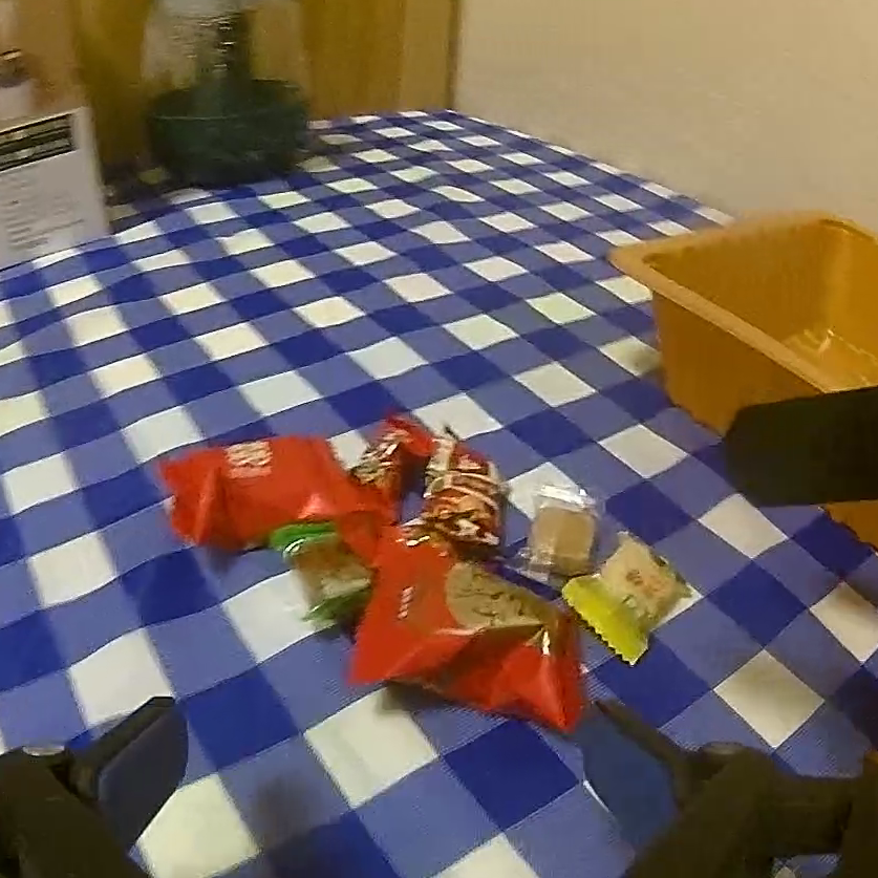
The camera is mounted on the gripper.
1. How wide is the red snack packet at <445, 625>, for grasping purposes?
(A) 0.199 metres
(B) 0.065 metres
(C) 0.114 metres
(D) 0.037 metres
(D)
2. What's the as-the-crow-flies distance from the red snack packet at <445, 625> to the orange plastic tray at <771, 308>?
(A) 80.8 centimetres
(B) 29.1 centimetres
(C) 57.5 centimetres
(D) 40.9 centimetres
(B)
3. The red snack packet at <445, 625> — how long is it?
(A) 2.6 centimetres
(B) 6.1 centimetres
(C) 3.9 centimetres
(B)
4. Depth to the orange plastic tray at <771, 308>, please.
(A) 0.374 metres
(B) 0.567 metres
(A)
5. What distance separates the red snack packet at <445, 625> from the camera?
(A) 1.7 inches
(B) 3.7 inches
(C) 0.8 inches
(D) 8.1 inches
(D)
